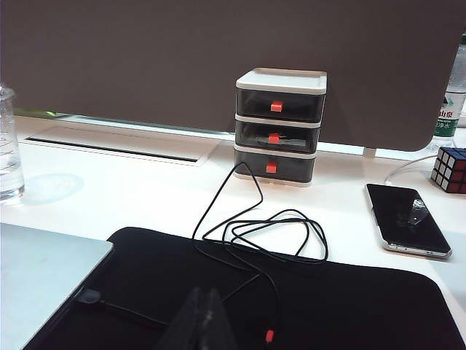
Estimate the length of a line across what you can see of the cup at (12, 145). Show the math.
True span: about 15.4 cm
Opposite edges: (12, 90), (12, 203)
Span in the image = 203 - 90 = 113 px
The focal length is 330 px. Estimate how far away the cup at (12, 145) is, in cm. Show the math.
Depth = focal length * true span / span in the image = 330 * 15.4 / 113 = 45.0 cm
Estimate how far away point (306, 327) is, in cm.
27.9
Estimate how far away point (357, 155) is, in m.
0.66
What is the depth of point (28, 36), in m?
0.73
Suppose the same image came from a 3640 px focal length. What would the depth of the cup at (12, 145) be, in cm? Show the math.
Depth = focal length * true span / span in the image = 3640 * 15.4 / 113 = 496.1 cm
